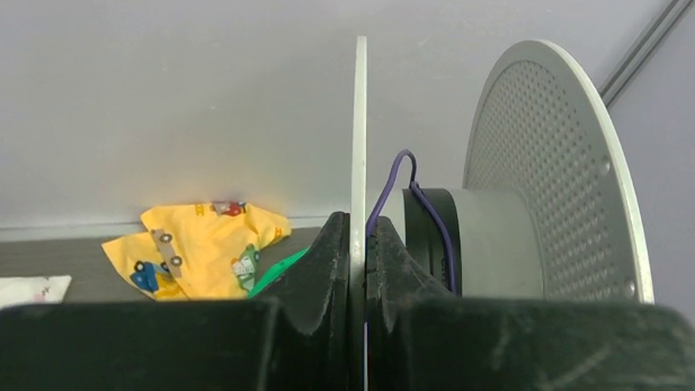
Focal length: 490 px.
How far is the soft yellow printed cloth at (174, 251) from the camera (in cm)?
72.5
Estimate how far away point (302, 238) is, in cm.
87.2
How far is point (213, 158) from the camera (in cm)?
75.3
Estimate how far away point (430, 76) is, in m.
0.772
